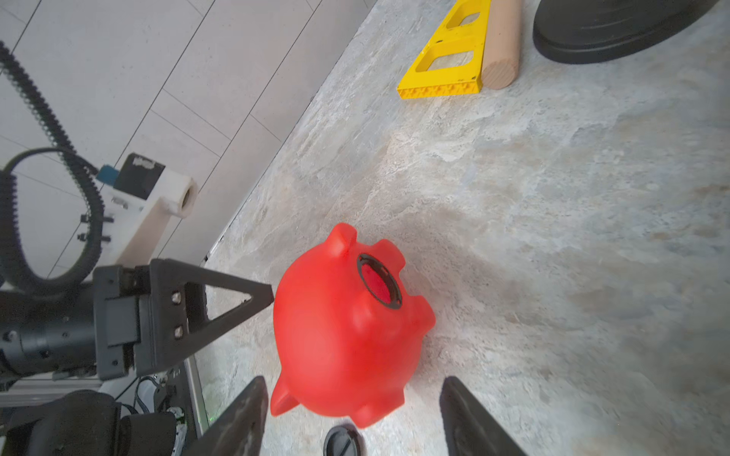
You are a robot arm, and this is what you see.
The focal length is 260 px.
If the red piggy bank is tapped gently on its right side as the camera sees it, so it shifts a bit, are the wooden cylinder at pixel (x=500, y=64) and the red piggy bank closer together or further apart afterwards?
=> further apart
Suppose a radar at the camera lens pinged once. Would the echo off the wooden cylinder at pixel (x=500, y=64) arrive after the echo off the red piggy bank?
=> yes
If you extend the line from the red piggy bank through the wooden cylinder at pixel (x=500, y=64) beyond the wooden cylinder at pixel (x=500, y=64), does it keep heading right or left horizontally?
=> right
